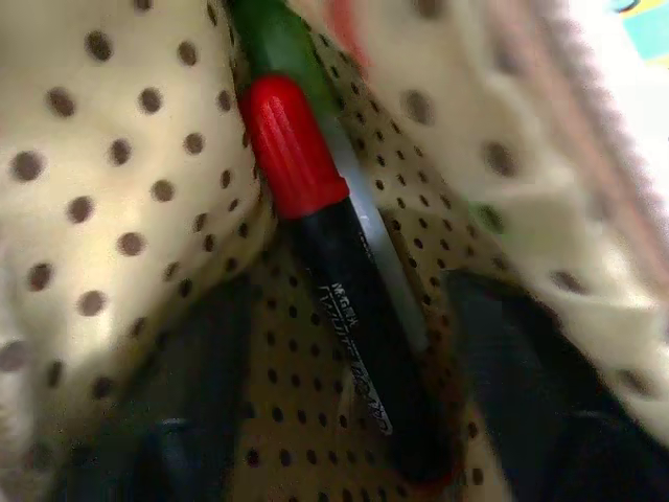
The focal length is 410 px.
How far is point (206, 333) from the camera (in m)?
0.07
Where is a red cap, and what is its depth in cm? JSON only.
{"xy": [294, 157], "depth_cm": 10.5}
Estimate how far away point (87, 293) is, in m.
0.07
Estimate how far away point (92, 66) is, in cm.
6.1
